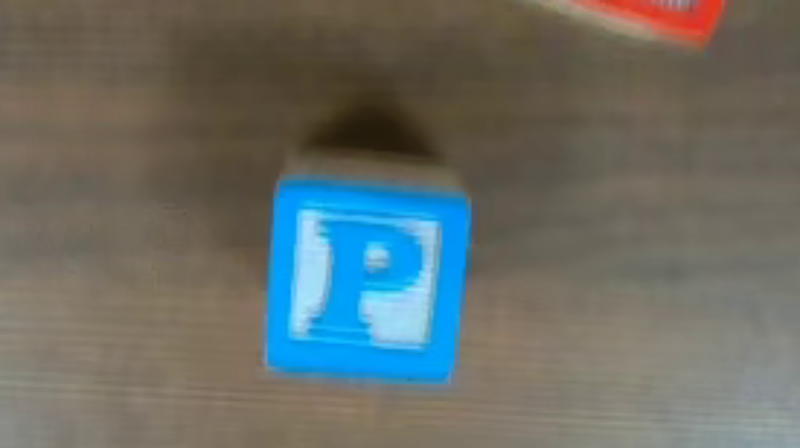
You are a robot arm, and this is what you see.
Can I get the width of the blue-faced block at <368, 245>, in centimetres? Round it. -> roughly 3cm
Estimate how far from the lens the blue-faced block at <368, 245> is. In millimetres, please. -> roughly 147mm
